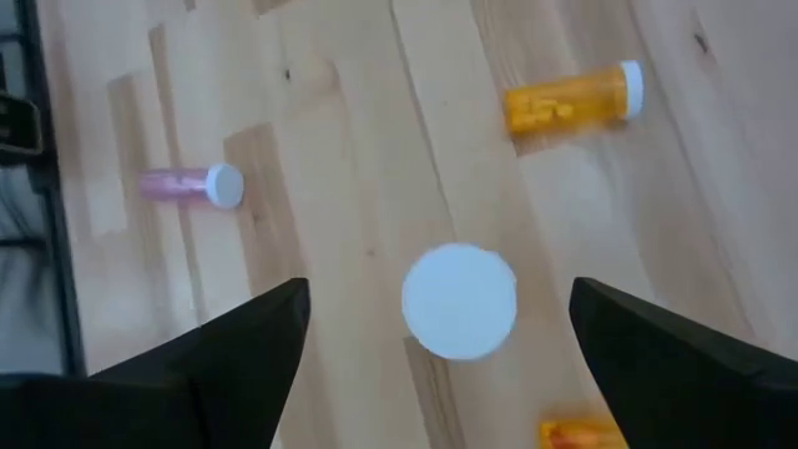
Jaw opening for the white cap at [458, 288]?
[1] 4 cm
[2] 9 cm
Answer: [1] 4 cm
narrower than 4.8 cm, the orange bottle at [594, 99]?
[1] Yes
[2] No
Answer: [1] Yes
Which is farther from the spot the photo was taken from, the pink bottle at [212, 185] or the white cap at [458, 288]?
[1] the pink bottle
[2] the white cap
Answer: [1] the pink bottle
